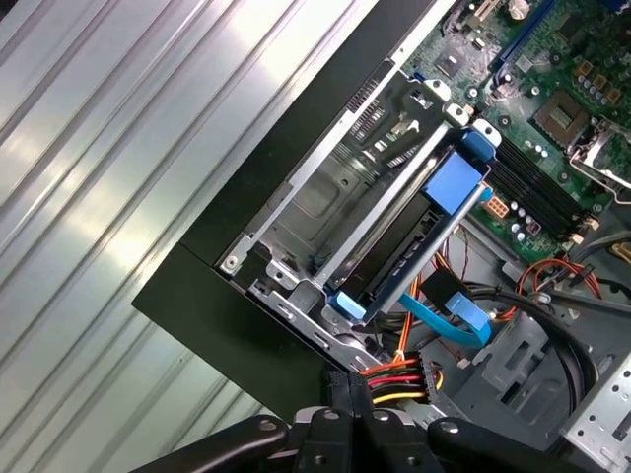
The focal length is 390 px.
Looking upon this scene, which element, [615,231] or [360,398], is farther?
[615,231]

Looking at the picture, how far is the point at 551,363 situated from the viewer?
351mm

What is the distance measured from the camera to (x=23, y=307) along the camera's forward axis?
33.6 cm

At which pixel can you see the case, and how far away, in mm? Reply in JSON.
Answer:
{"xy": [221, 314], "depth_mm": 176}

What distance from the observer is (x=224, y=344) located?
0.581 feet

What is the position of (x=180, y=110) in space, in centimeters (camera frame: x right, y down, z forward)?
(-11.9, -11.5, 34.2)

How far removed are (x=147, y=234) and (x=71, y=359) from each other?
0.424 ft

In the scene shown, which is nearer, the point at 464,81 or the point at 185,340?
the point at 185,340

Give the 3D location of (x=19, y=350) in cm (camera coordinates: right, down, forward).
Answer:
(-25.9, 9.5, 33.7)

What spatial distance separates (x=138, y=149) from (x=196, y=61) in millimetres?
93

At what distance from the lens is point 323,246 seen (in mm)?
325

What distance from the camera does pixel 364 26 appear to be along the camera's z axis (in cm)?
17.9

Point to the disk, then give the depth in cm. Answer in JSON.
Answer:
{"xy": [407, 251], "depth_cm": 20.4}

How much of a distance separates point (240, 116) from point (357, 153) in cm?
11.0

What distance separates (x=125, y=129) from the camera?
1.110 ft

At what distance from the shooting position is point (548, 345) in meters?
0.364

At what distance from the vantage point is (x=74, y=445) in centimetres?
34.3

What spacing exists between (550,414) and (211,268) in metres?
0.247

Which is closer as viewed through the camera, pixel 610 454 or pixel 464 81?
pixel 610 454
